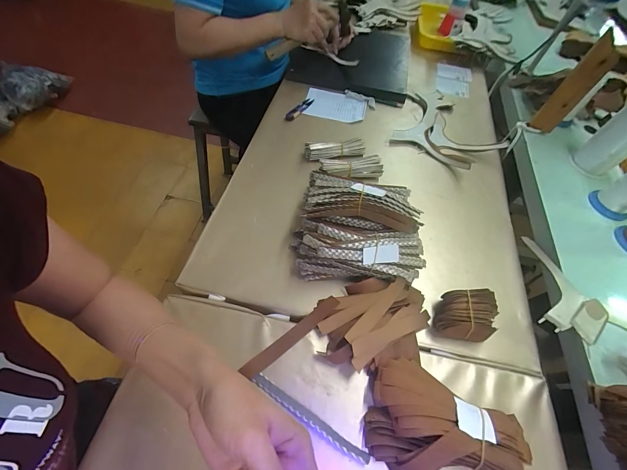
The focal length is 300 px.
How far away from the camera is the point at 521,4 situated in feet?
3.230

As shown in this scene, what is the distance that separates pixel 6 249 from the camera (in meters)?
0.219

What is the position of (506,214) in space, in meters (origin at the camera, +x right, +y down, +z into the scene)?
(0.353, -0.037, 0.546)

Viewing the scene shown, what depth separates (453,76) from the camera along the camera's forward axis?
75.4cm

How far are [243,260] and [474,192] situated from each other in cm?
44.3

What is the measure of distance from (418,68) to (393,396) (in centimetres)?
78.1

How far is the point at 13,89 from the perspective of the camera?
55.99 inches

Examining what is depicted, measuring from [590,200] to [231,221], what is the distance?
643 mm

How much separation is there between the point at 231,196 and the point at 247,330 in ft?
0.786

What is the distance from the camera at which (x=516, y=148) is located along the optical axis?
651 millimetres

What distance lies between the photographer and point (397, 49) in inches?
29.46

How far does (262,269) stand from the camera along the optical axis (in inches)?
18.17

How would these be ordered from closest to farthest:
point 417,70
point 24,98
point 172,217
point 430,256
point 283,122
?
point 430,256, point 283,122, point 417,70, point 172,217, point 24,98

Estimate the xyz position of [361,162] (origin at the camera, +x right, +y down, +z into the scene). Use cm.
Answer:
(8.9, -13.6, 55.9)

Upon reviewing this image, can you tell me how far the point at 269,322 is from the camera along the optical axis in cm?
41.0

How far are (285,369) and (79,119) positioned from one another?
1.792 meters

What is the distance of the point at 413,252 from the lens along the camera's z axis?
1.452 feet

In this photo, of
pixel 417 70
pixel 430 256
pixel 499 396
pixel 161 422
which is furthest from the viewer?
pixel 417 70

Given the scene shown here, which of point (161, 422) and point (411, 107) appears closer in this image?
point (161, 422)

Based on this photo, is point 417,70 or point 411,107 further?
point 417,70

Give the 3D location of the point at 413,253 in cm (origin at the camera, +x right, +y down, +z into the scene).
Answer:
(14.7, 2.7, 44.2)

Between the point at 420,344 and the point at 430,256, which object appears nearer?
the point at 420,344

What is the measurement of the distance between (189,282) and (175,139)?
1289 mm
